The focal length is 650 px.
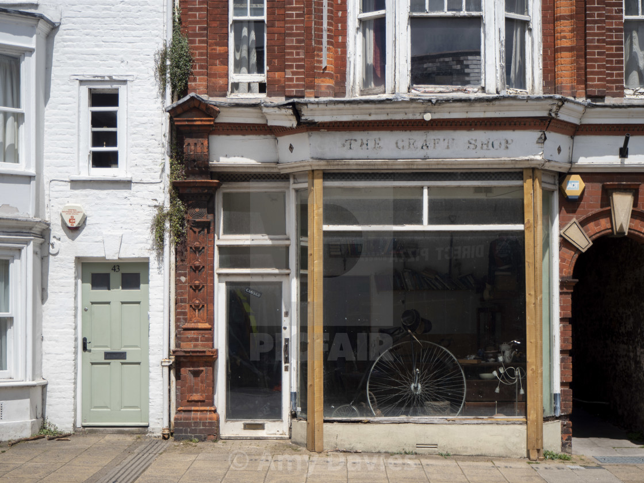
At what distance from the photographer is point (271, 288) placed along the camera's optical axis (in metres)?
8.75

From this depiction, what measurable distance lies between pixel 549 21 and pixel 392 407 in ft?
17.6

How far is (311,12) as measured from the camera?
27.7 ft

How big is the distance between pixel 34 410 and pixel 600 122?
8215 millimetres

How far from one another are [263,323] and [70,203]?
3.05 meters

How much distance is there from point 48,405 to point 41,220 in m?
2.46

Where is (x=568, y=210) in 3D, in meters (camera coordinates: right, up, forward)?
(3.21, 0.40, 8.49)

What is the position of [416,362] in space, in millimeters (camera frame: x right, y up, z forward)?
(1197, -1541, 8305)

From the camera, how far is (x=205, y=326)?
28.0 feet

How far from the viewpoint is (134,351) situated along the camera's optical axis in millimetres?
8820

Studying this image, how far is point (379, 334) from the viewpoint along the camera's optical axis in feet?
27.3

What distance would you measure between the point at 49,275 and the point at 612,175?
7565 millimetres

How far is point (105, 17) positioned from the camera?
882 cm

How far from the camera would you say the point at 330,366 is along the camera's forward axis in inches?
326

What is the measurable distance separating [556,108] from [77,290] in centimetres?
662

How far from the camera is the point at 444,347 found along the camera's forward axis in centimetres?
830

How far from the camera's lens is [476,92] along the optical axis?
8.20 m

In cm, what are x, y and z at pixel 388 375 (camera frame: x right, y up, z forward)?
(85, -171, 830)
